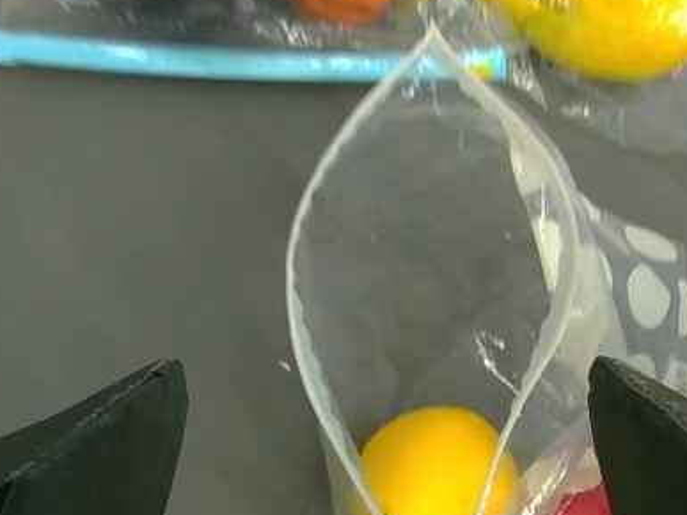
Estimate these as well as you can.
Where in the image do you see a yellow-orange fruit, and how far from the camera (in metres)?
column 434, row 482, 0.273 m

